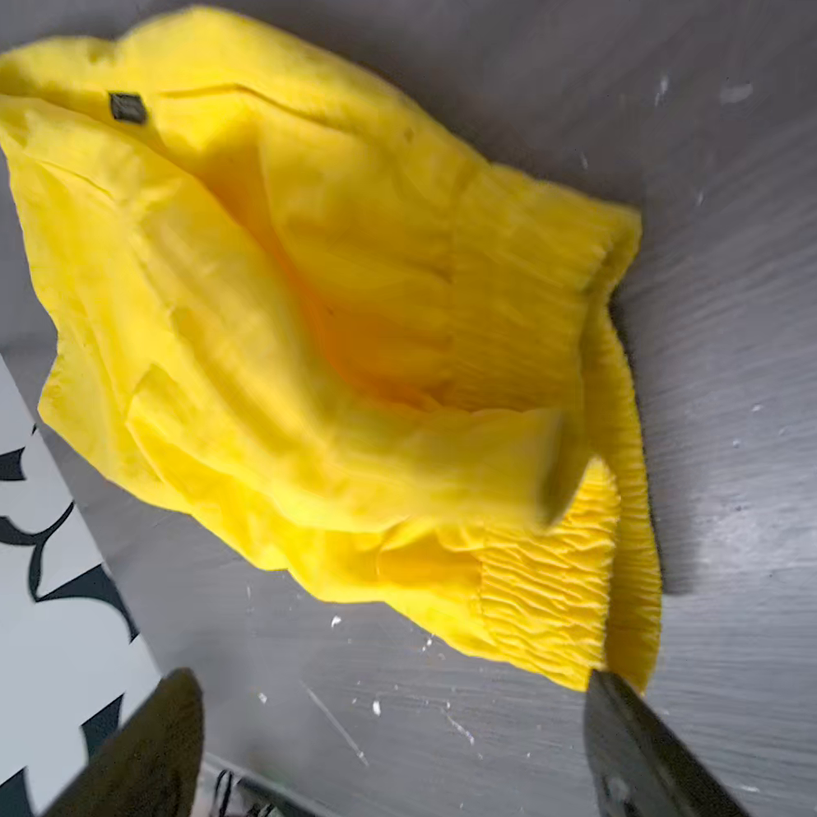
<question>how much further does the gripper need to advance to be level with the gathered waistband at (x=564, y=593)
(A) 0.070 m
(B) 0.038 m</question>
<answer>(A)</answer>
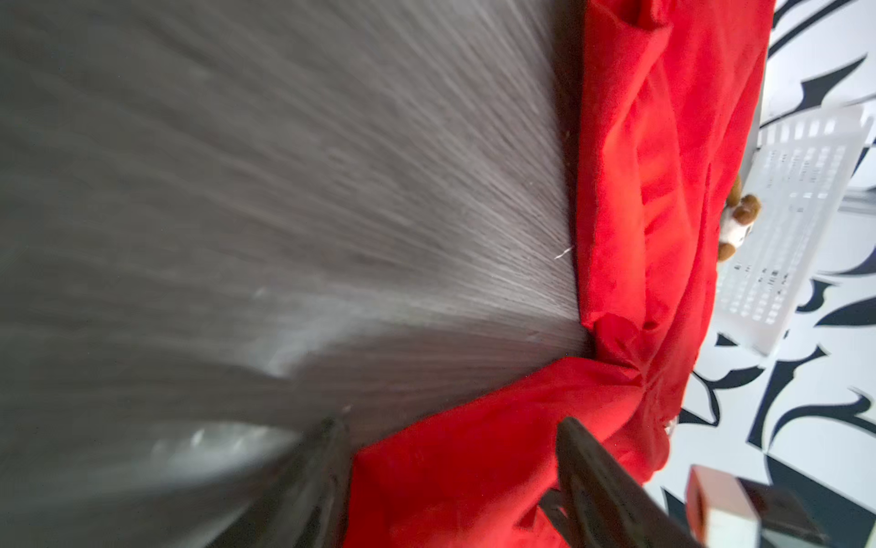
<question>how much further does the gripper need to advance to be level with the red shorts at (x=640, y=189)
(A) 0.076 m
(B) 0.040 m</question>
<answer>(A)</answer>
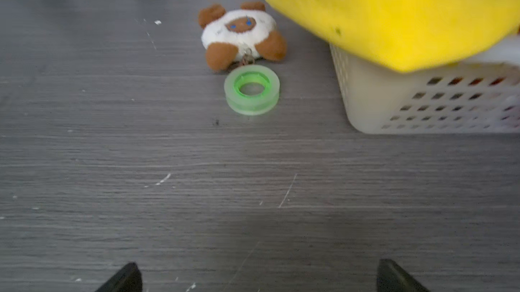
<question>how much further does the gripper need to advance to be level with the basket at (x=454, y=102)
(A) 0.167 m
(B) 0.085 m</question>
<answer>(B)</answer>
